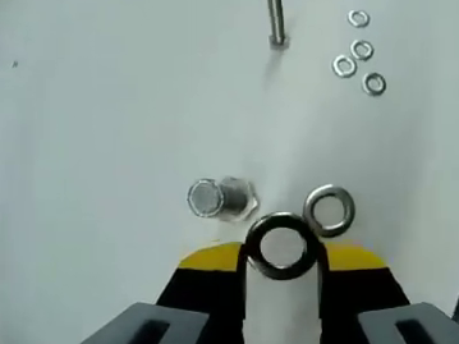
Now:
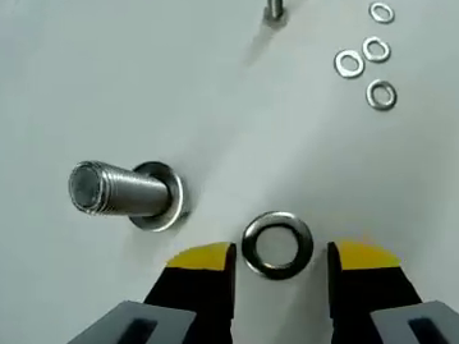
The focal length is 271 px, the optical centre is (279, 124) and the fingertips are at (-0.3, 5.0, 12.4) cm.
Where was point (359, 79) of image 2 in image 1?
[354, 76]
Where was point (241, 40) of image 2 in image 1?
[257, 66]
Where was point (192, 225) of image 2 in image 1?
[262, 214]
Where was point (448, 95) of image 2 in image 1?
[423, 72]
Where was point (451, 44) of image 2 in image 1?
[418, 29]
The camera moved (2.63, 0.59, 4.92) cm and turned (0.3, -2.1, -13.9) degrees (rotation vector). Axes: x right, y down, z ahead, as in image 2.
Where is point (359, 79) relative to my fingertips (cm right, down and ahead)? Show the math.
In image 1: (354, 76)
Lens distortion: small
Without the rotation = (354, 76) rotated by (-0.3, 2.1, 13.9) degrees = (374, 98)
Disparity in y = 98 − 79 = 19 px
Pixels from centre = 98 − 124 = -26 px
Depth = (focal length × move down − pixels from centre × move ahead) / disparity = (271 × 0.59 − (-26) × 4.92) / 19 = (159.89 − (-127.92)) / 19 = 287.81 / 19 = 15.1 cm
Right of the camera ≈ 4.7 cm
Down from the camera ≈ -2.6 cm
Offset = (right, down, depth) − fingertips = (4.7, -2.6, 15.1) − (-0.3, 5.0, 12.4) = (5.0, -7.6, 2.7) cm
If I closed now, would that point be between the fingertips? no
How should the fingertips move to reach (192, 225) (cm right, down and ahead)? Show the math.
In image 1: (262, 214)
Lens distortion: too large to triangulate
Depth ≈ 13.2 cm
Right of the camera ≈ -4.6 cm
Down from the camera ≈ 5.4 cm
Offset = (right, down, depth) − fingertips = (-4.6, 5.4, 13.2) − (-0.3, 5.0, 12.4) = (-4.3, 0.4, 0.8) cm
If I closed now, would that point be between the fingertips? maybe
